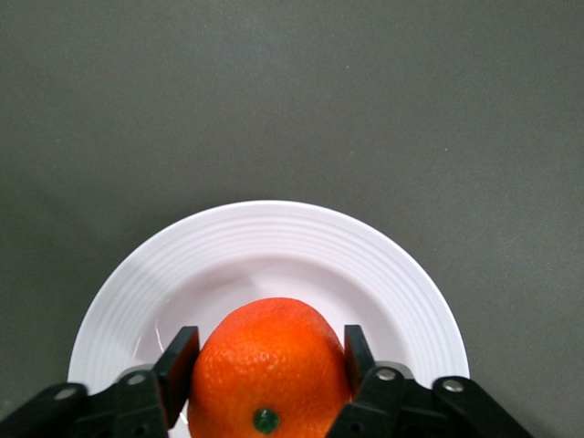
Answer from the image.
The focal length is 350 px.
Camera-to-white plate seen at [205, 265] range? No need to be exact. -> ~19 cm.
